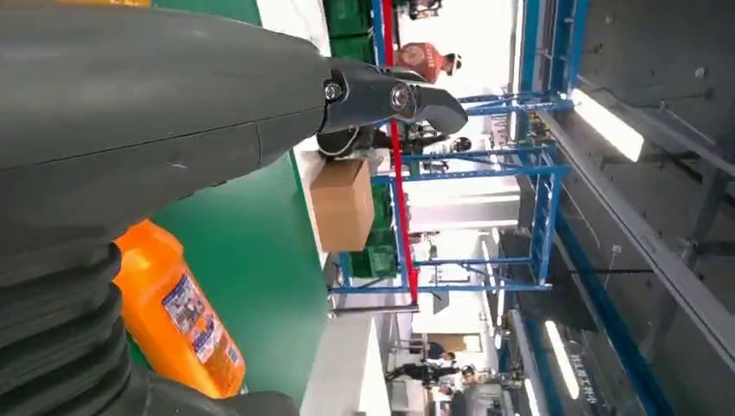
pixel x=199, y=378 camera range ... 39 centimeters
